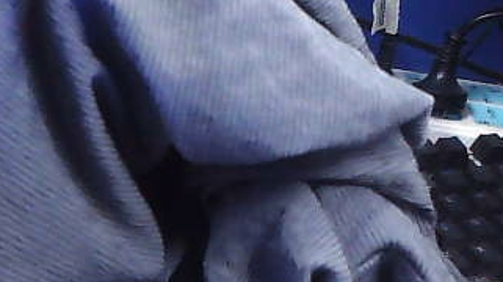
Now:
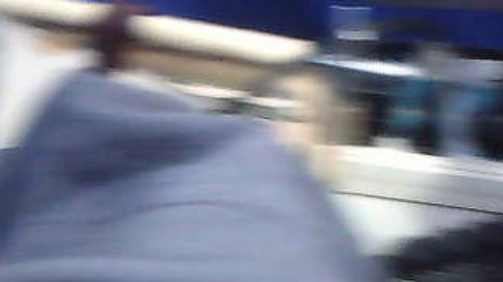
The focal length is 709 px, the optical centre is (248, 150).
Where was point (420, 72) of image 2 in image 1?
[379, 25]
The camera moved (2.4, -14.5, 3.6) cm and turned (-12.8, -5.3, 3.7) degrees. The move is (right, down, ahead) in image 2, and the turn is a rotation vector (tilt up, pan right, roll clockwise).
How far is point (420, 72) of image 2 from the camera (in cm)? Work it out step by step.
Same point in image 1: (379, 25)
Lens distortion: small
Corrected for the turn = (379, 25) rotated by (12.8, 5.3, -3.7) degrees = (446, -164)
Parallax in y = -164 - 72 = -236 px
Pixels from centre = -164 - 150 = -314 px
Depth = (focal length * move down - pixels from centre * move ahead) / parallax = (709 * (-14.5) - (-314) * 3.6) / (-236) = (-10280.5 - (-1130.4)) / (-236) = -9150.1 / (-236) = 38.8 cm
